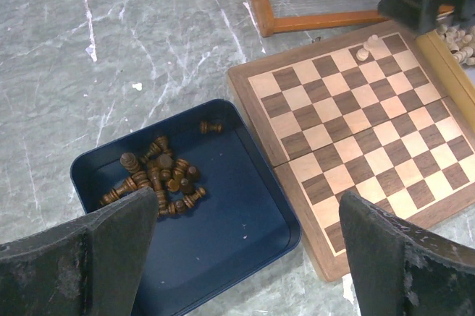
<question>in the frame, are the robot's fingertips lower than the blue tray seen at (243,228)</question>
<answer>No</answer>
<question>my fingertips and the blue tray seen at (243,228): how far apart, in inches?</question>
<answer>About 9.0 inches</answer>
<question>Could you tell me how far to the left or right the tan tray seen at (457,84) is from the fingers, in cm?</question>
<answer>28.1 centimetres to the right</answer>
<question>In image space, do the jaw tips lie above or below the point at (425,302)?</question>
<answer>Above</answer>
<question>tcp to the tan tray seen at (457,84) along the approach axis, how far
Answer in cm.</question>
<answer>About 27.7 centimetres</answer>
